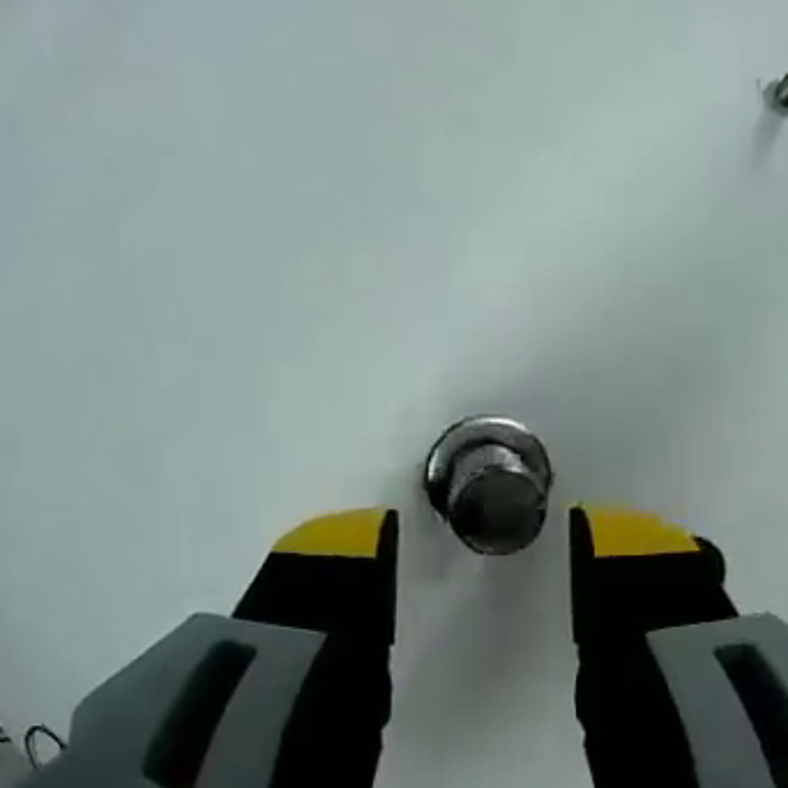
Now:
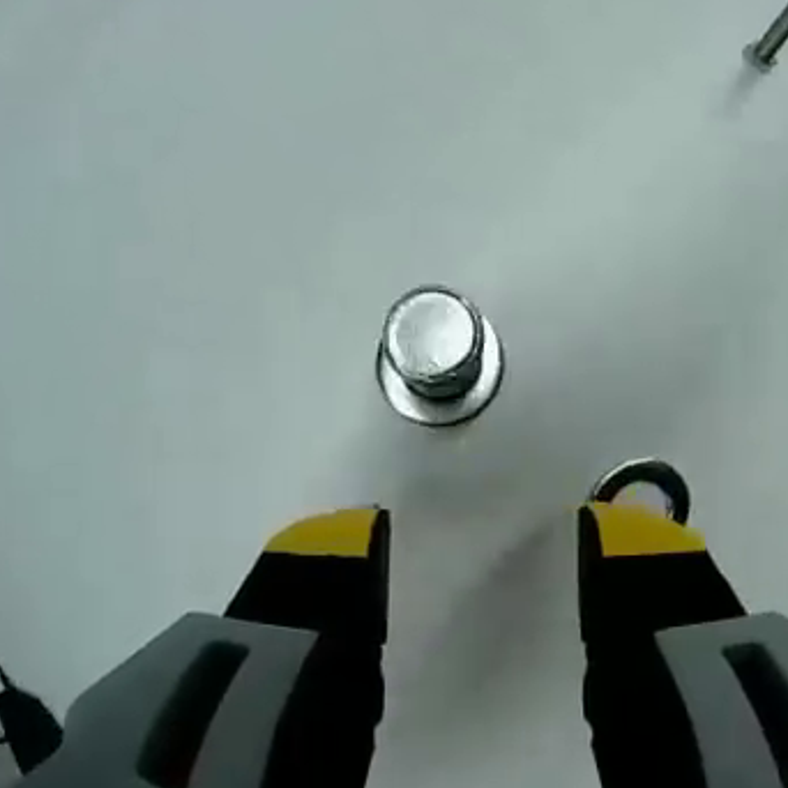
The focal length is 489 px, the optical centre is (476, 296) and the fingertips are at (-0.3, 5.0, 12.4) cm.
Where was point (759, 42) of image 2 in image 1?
[779, 83]
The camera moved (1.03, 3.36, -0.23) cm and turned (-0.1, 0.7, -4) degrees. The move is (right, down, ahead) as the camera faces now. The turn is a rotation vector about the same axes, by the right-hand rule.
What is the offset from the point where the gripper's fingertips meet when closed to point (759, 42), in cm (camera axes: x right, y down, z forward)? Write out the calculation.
Same point in image 1: (779, 83)
Lens distortion: too large to triangulate
Estimated depth ~ 18.3 cm
Right of the camera ~ 13.6 cm
Down from the camera ~ -12.2 cm
From the fingertips = (right, down, depth) - fingertips = (13.6, -12.2, 18.3) - (-0.3, 5.0, 12.4) = (13.9, -17.2, 5.9) cm
If I closed now, would that point be between the fingertips? no
